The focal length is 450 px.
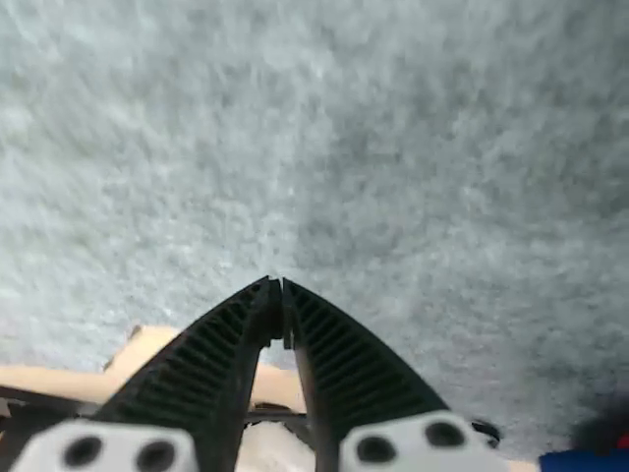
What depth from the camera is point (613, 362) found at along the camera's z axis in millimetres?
155

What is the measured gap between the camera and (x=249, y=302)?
0.12 meters

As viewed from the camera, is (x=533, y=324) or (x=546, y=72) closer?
(x=546, y=72)

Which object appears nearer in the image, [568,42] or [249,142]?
[568,42]

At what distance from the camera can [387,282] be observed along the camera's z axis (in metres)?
0.14

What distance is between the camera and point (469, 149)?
0.333ft

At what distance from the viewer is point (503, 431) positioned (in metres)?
0.21

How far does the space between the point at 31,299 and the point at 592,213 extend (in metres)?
0.20

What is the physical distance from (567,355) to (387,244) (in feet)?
0.27

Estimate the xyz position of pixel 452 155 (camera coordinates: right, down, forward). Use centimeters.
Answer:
(3.3, -1.7, 10.3)

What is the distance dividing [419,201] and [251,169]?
0.04 meters

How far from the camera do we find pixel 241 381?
10.0cm

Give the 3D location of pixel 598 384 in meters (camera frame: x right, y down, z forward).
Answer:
(0.109, 0.058, 0.168)

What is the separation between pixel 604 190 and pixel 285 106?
0.249ft

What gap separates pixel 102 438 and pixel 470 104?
3.66 inches

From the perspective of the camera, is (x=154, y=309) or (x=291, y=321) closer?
(x=291, y=321)

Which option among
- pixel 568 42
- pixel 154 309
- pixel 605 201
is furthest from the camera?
pixel 154 309

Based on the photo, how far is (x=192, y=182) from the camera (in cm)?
12.4

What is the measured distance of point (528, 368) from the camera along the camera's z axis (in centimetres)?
16.6

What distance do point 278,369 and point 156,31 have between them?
148 millimetres

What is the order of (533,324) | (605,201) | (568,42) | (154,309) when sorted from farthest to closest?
(154,309), (533,324), (605,201), (568,42)

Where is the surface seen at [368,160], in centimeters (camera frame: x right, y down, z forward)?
(1.4, -1.7, 10.9)

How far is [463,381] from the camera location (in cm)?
18.2
